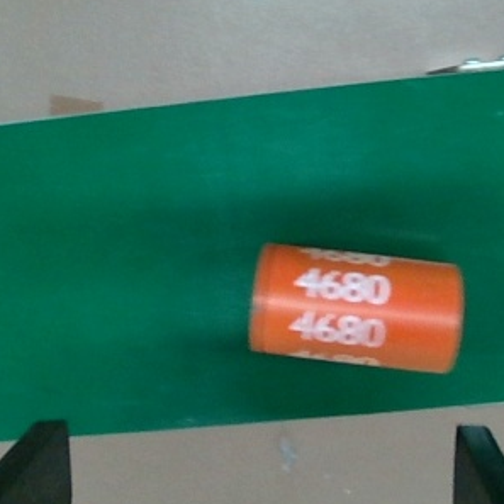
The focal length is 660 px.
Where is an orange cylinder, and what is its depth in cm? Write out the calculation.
Position in the image: (358, 309)
Edge pixels: (253, 296), (462, 321)
Span in the image = sqrt((462 - 253)**2 + (321 - 296)**2) = 210 px
Real span ~ 8.0 cm
Distance = focal length * real span / span in the image = 660 * 8.0 / 210 = 25.1 cm
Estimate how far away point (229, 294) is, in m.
0.29
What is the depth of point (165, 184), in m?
0.28
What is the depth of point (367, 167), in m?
0.28
